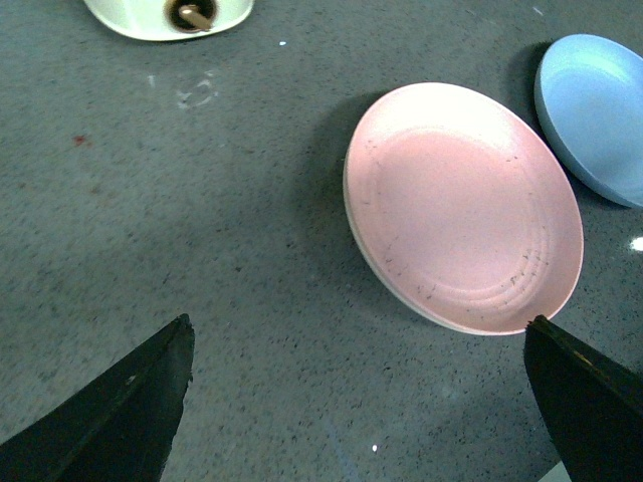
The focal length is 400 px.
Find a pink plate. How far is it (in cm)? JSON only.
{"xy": [463, 208], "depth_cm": 34.2}
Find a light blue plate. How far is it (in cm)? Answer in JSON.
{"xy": [588, 92], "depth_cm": 45.4}
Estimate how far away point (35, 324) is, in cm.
23.7
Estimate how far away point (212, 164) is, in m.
0.303
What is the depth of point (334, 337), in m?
0.284
